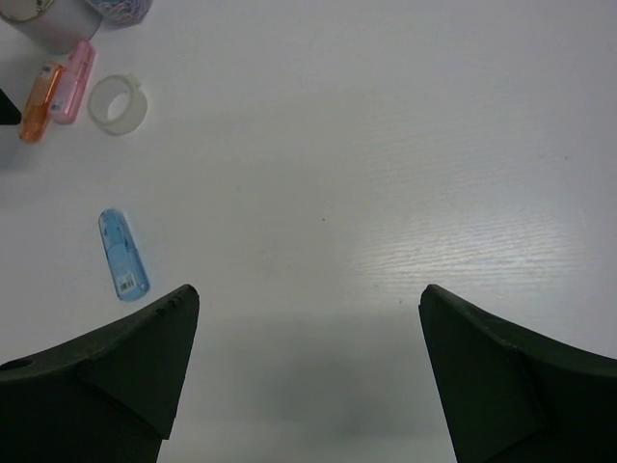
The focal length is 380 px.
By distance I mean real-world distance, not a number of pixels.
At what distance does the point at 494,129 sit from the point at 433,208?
73 mm

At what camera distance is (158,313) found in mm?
110

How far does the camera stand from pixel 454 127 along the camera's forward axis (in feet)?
0.929

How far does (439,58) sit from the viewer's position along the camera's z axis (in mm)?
294

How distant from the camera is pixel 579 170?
0.259 meters

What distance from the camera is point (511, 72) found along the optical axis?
11.03 inches

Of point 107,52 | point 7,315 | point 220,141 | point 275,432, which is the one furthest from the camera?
point 107,52

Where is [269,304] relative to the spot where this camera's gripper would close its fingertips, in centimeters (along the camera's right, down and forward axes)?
(-3.2, 3.1, 14.4)

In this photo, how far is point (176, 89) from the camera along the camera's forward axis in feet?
1.131

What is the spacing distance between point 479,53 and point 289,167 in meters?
0.170

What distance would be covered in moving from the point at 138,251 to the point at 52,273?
91 millimetres

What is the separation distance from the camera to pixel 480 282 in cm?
26.2

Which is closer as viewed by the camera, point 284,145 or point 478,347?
point 478,347

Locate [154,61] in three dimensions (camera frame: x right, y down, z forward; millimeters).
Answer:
(-150, -164, 356)

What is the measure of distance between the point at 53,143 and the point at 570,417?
44.3 cm

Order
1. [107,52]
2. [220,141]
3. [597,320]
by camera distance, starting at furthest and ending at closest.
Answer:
[107,52] → [220,141] → [597,320]

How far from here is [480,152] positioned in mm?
276

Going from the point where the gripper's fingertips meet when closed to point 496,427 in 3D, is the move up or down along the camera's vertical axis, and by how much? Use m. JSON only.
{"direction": "down", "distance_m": 0.022}

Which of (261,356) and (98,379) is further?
(261,356)

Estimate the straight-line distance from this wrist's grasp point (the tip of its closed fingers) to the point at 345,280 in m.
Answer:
0.137

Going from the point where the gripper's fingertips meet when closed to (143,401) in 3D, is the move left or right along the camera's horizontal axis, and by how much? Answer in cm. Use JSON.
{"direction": "left", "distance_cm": 4.3}

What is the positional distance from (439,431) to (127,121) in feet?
1.159

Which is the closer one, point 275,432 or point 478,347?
point 478,347

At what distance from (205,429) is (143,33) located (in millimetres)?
363

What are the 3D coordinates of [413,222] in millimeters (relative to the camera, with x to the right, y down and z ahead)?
(73, -9, 279)

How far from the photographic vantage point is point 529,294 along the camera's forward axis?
0.833 ft

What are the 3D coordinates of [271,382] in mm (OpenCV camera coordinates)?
(-31, 111, 283)
